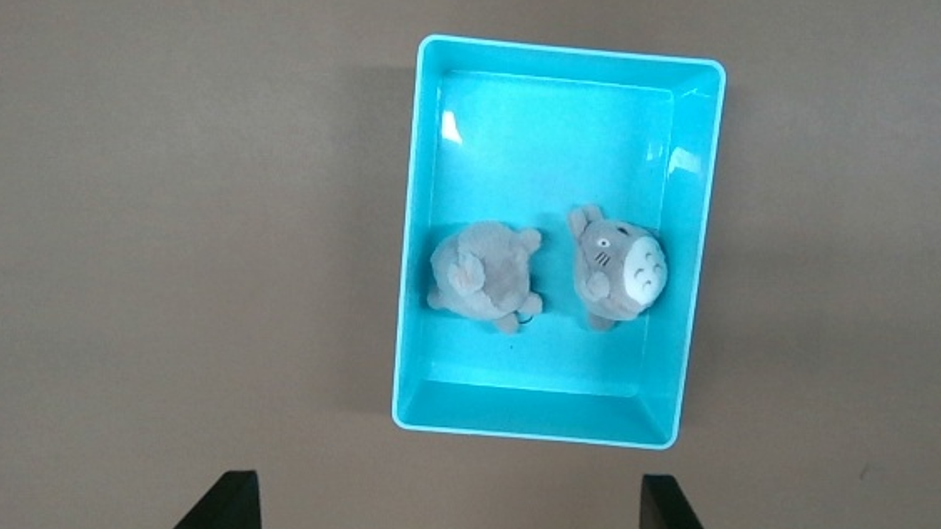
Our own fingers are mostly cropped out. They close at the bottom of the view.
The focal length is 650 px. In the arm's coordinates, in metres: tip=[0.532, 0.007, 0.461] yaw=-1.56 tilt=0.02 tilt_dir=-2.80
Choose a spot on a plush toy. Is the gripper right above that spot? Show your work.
Plush toy: at (479, 264)
Spot straight below the gripper: (476, 292)
Gap right in the image ≈ 0.003 m
Gap up in the image ≈ 0.023 m
Image right, in the arm's axes = (cos(yaw), sin(yaw)) = (cos(-1.56), sin(-1.56)) = (0.011, -1.000)
Image up, in the arm's axes = (-sin(yaw), cos(yaw)) = (1.000, 0.011)
Move = gap right * image right + gap up * image up = 0.003 * (0.011, -1.000) + 0.023 * (1.000, 0.011) = (0.023, -0.003) m
Target = tip + move = (0.532, 0.007) + (0.023, -0.003) = (0.555, 0.004) m
Distance to move = sqrt(0.023^2 + (-0.003)^2) = 0.023 m
Lined up (within 0.02 m)? 0.023 >= 0.02, so no
